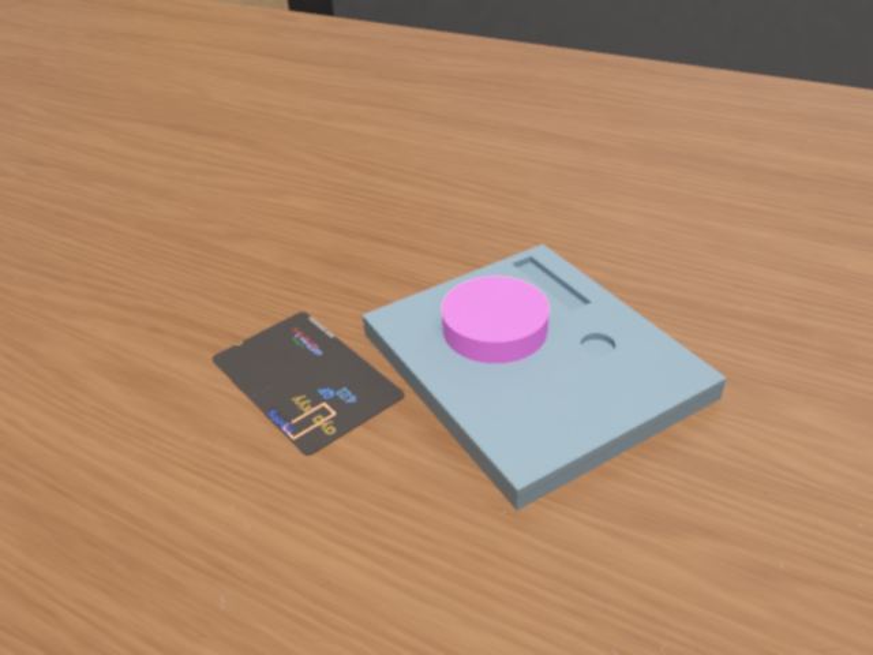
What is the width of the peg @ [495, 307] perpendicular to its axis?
4.9 cm
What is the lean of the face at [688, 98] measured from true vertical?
90°
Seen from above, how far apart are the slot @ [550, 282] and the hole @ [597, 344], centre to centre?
5.2 cm
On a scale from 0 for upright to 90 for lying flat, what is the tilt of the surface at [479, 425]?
90°
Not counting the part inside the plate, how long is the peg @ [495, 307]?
1.3 cm
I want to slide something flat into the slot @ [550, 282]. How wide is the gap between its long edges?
1.3 cm
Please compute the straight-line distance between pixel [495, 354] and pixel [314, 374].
8.6 cm
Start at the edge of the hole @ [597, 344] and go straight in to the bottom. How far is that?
0.4 cm
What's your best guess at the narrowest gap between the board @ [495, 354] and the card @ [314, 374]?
0.4 cm
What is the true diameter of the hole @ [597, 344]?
1.6 cm
